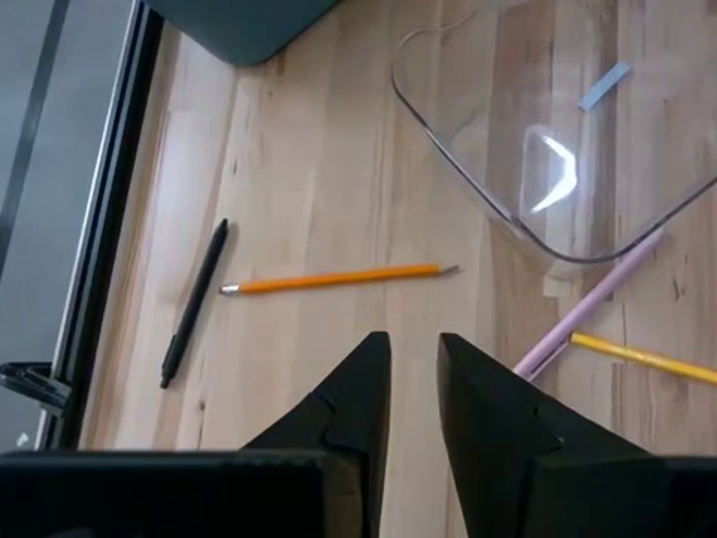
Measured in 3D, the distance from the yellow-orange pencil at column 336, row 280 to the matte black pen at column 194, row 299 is 0.122 m.
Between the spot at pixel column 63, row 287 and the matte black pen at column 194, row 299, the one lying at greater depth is the spot at pixel column 63, row 287.
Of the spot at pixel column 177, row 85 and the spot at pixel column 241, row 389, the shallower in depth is the spot at pixel column 241, row 389.
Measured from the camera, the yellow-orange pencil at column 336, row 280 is 0.370 m away.
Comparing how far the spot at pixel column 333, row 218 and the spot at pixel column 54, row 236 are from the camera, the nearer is the spot at pixel column 333, row 218.
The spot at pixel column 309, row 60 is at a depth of 0.422 m.
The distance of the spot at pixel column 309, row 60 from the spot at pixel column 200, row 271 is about 0.203 m.
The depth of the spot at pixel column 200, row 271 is 0.404 m.
